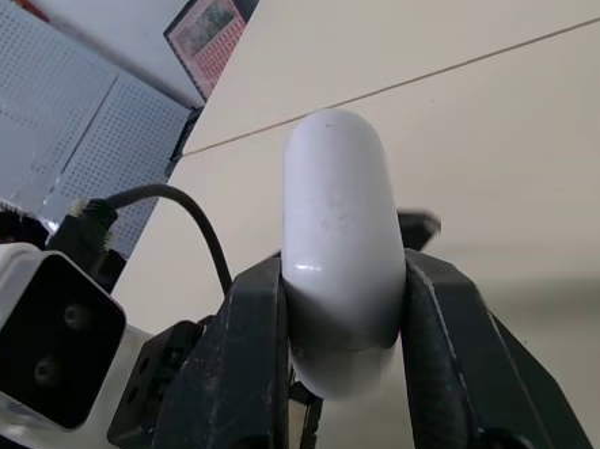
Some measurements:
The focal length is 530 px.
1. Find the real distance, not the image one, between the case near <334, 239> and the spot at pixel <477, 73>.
roughly 26.1 centimetres
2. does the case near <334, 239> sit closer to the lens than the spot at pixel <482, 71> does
yes
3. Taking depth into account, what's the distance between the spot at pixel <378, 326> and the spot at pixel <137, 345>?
roughly 12.5 centimetres
